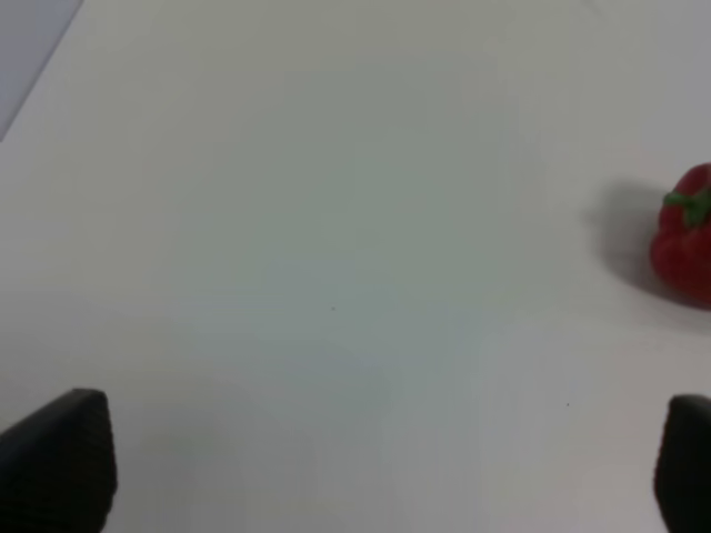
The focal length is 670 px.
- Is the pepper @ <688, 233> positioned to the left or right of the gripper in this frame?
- right
